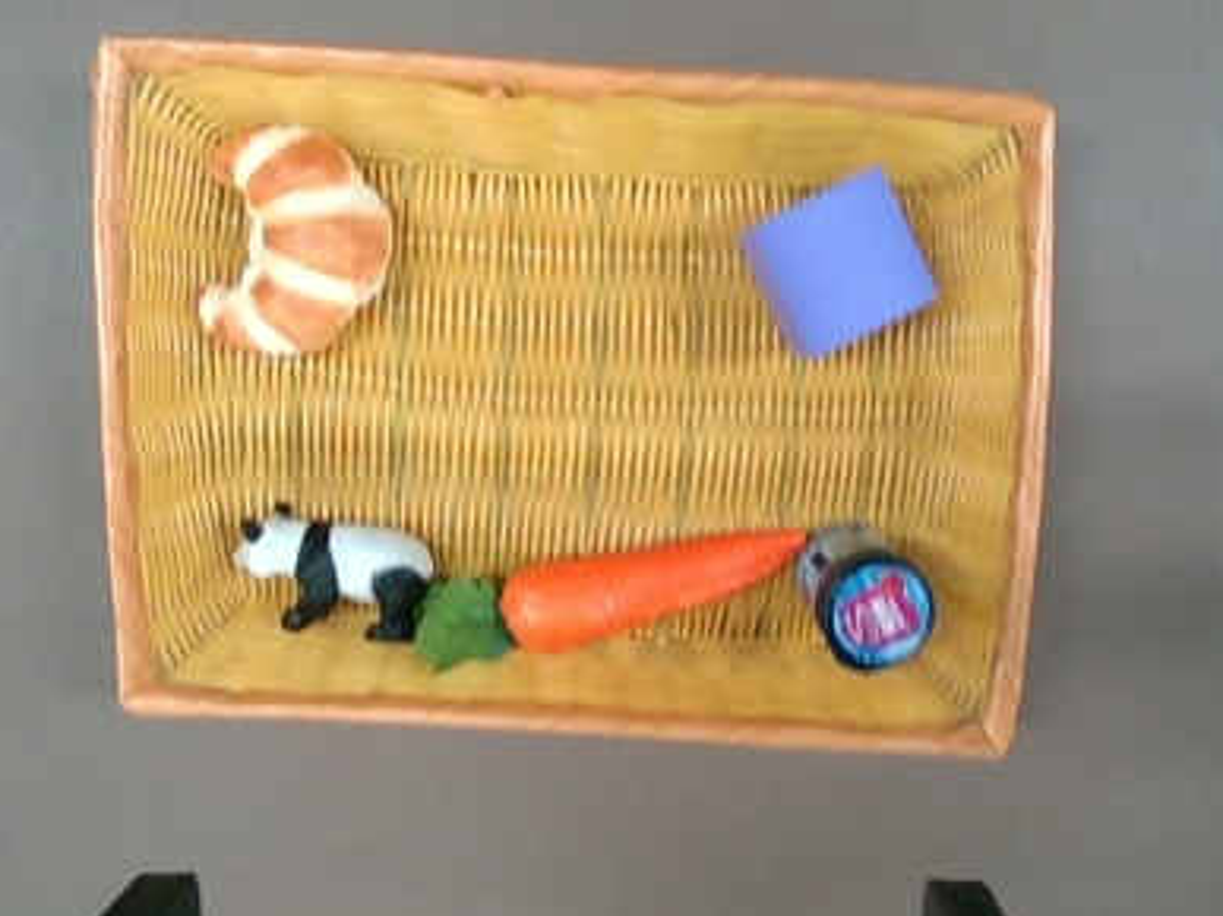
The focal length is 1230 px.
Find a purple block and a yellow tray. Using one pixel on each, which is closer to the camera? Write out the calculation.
Purple block: pixel (835, 263), depth: about 50.7 cm
Yellow tray: pixel (570, 380), depth: about 57.8 cm
Depths: 50.7 < 57.8
Answer: purple block
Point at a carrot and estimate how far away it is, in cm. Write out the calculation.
Location: (576, 601)
Opposite edges: (502, 614), (783, 567)
Apparent size = sqrt((783 - 502)^2 + (614 - 567)^2) = 285 px
Actual size: about 13.1 cm
Distance from the camera = focal length * actual size / apparent size = 1230 * 13.1 / 285 = 56.5 cm
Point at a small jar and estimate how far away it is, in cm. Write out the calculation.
Location: (870, 601)
Opposite edges: (816, 620), (918, 569)
Apparent size = sqrt((918 - 816)^2 + (620 - 569)^2) = 114 px
Actual size: about 4.7 cm
Distance from the camera = focal length * actual size / apparent size = 1230 * 4.7 / 114 = 50.7 cm
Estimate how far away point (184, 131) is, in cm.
53.1
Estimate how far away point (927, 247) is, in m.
0.567
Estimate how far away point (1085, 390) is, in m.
0.586
